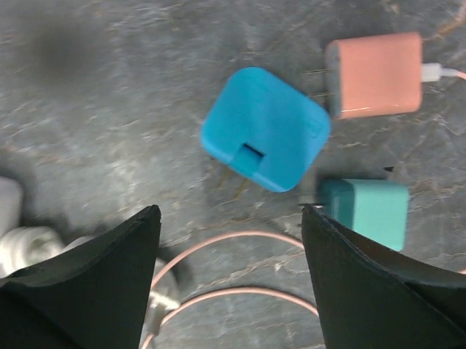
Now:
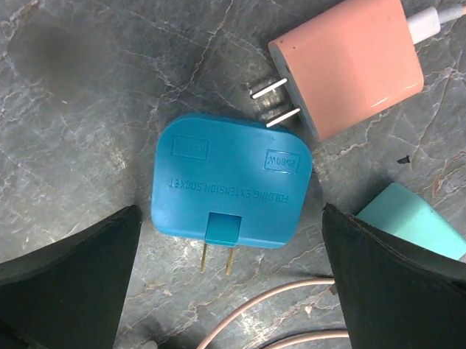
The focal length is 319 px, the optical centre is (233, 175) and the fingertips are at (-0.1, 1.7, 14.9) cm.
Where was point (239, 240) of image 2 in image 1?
[253, 175]
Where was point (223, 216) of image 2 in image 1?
[250, 150]
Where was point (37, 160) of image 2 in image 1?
[135, 61]
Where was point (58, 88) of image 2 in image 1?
[177, 18]
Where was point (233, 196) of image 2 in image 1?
[265, 137]
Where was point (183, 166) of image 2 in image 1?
[242, 100]
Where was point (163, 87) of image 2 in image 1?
[245, 47]
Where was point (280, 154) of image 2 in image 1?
[309, 119]
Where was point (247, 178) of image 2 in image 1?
[280, 127]
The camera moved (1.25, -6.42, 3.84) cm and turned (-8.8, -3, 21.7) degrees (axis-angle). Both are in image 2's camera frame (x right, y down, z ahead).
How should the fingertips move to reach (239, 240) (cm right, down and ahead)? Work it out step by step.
Match in image 1: (253, 175)
Lens distortion: small
With the camera's turn undone = (253, 175) rotated by (8.8, 3, -21.7) degrees = (259, 116)
Disparity in y = 116 - 240 = -124 px
Pixels from centre = 116 - 175 = -59 px
Depth = (focal length * move down - pixels from centre * move ahead) / disparity = (319 * (-6.42) - (-59) * 3.84) / (-124) = (-2047.98 - (-226.56)) / (-124) = -1821.42 / (-124) = 14.7 cm
Right of the camera = (x - centre x) * depth / focal length = (239 - 233) * 14.7 / 319 = 0.3 cm
Down from the camera = (y - centre y) * depth / focal length = (240 - 175) * 14.7 / 319 = 3.0 cm
Offset = (right, down, depth) - fingertips = (0.3, 3.0, 14.7) - (-0.1, 1.7, 14.9) = (0.4, 1.3, -0.2) cm
Is that point where the fingertips would close? yes
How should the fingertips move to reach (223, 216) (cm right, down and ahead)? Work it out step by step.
Match in image 1: (250, 150)
Lens distortion: small
With the camera's turn undone = (250, 150) rotated by (8.8, 3, -21.7) degrees = (247, 93)
Disparity in y = 93 - 216 = -123 px
Pixels from centre = 93 - 175 = -82 px
Depth = (focal length * move down - pixels from centre * move ahead) / disparity = (319 * (-6.42) - (-82) * 3.84) / (-123) = (-2047.98 - (-314.88)) / (-123) = -1733.1 / (-123) = 14.1 cm
Right of the camera = (x - centre x) * depth / focal length = (223 - 233) * 14.1 / 319 = -0.4 cm
Down from the camera = (y - centre y) * depth / focal length = (216 - 175) * 14.1 / 319 = 1.8 cm
Offset = (right, down, depth) - fingertips = (-0.4, 1.8, 14.1) - (-0.1, 1.7, 14.9) = (-0.3, 0.1, -0.8) cm
Is that point where the fingertips would close? yes
